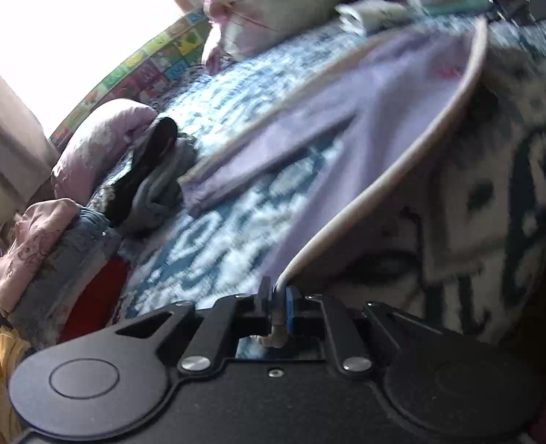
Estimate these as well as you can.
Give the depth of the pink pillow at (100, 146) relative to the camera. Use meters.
Its depth is about 1.031 meters.

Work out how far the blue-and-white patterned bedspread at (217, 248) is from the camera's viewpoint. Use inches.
About 11.9 inches.

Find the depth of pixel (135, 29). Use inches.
Estimated at 52.1 inches.

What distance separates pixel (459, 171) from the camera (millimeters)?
That's 202 millimeters.

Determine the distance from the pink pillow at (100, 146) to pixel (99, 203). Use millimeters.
My estimate is 833 millimeters.

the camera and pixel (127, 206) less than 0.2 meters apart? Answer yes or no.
No.

